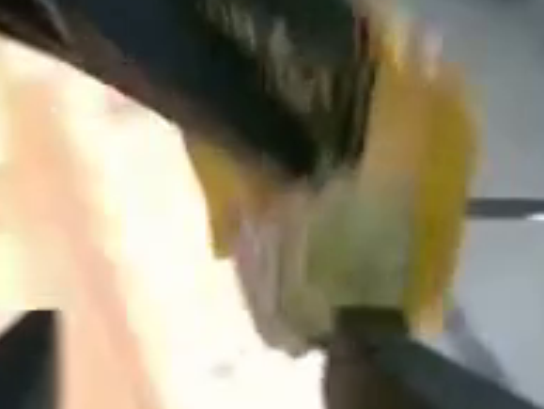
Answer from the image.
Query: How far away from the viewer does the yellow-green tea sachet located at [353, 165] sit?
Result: Estimated at 10.8 centimetres.
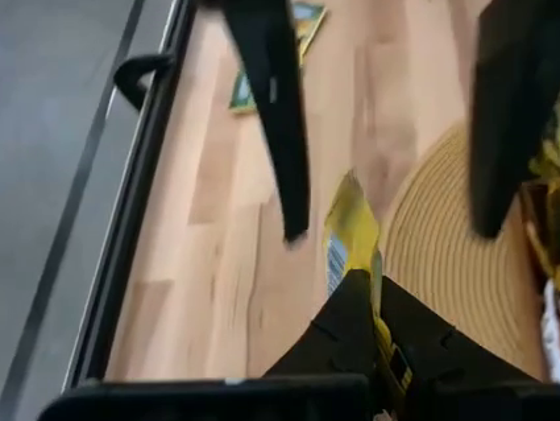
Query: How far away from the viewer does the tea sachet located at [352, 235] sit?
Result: Estimated at 11.8 centimetres.
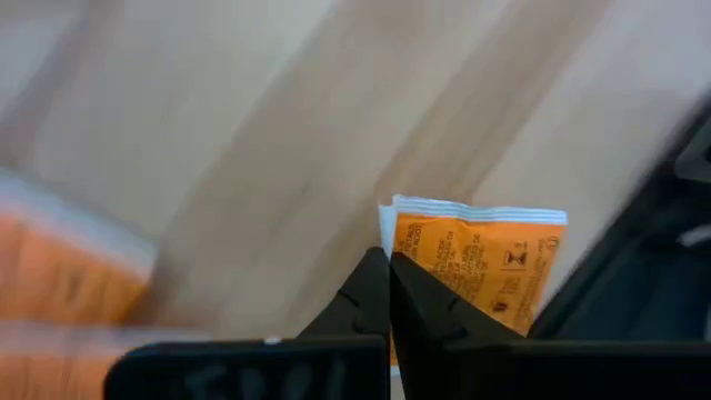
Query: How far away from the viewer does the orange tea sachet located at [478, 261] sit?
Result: Estimated at 11.5 centimetres.
